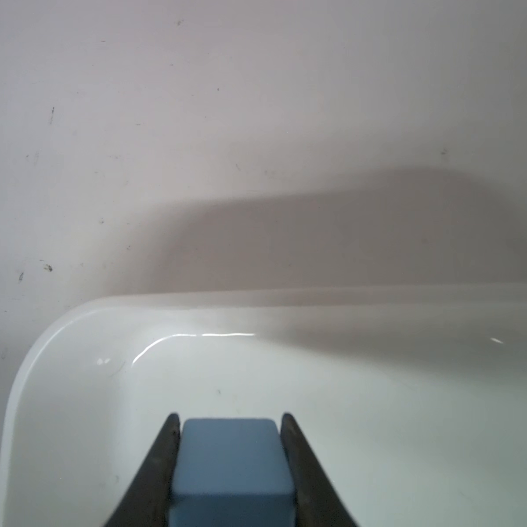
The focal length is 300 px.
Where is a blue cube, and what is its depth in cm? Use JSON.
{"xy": [233, 484], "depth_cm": 7.1}
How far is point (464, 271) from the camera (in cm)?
14.3
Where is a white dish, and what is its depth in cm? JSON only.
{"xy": [471, 401], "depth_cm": 13.3}
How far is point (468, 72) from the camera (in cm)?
15.7
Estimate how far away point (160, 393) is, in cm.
16.7
